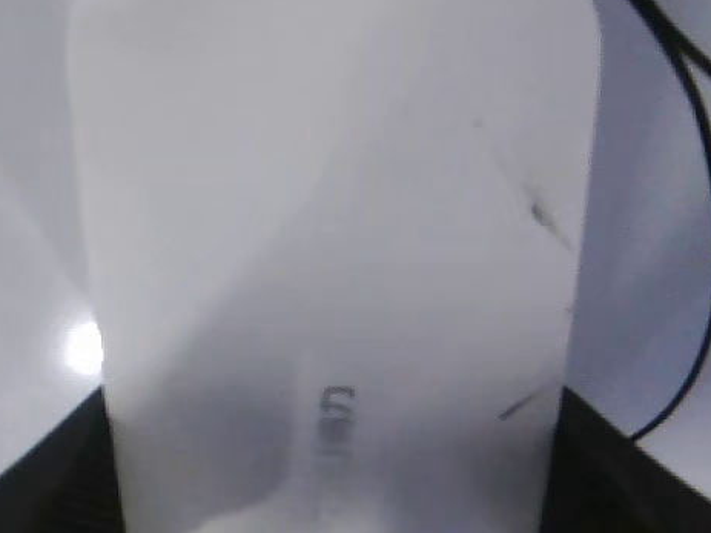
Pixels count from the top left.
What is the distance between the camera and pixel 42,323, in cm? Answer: 14.1 centimetres
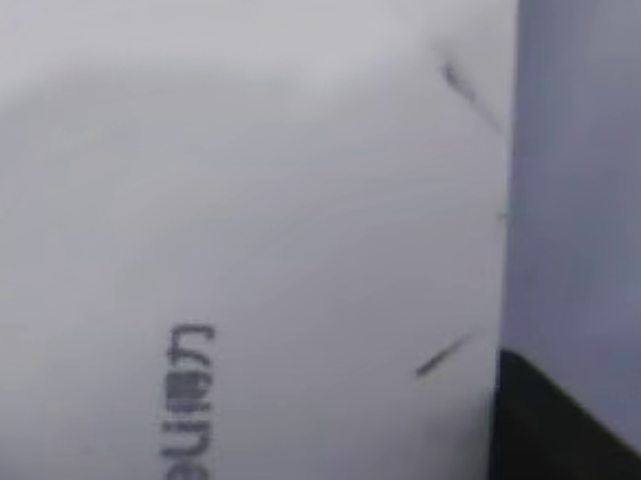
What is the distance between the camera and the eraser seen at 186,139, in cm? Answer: 9.4 centimetres
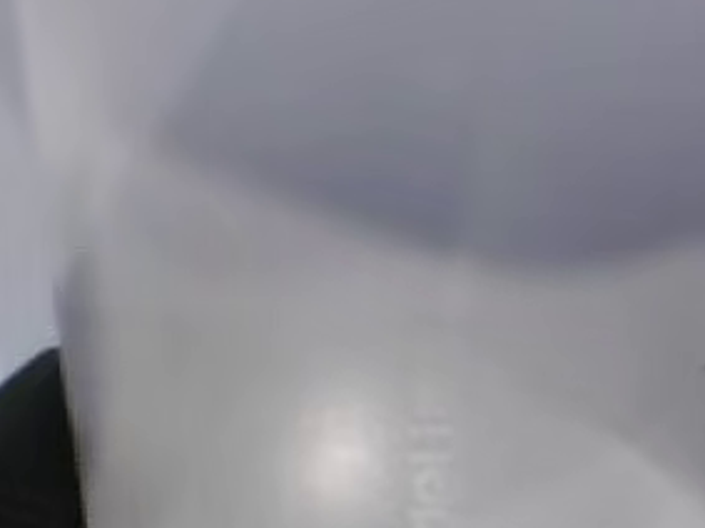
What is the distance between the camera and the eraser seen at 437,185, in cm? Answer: 9.5 centimetres
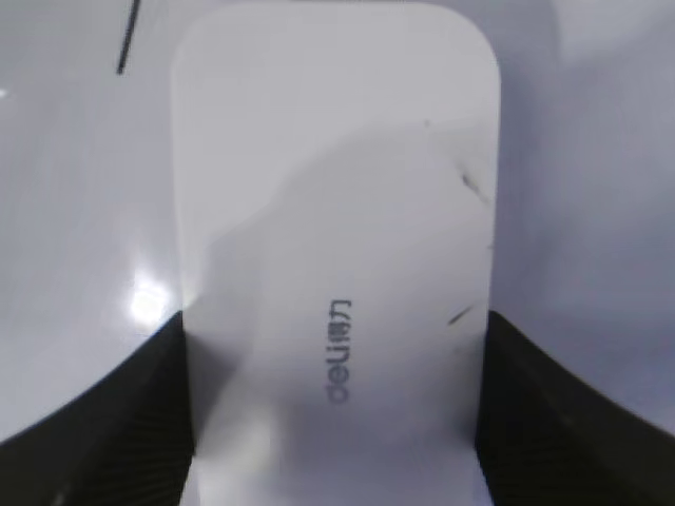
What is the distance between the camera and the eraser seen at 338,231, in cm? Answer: 9.6 centimetres
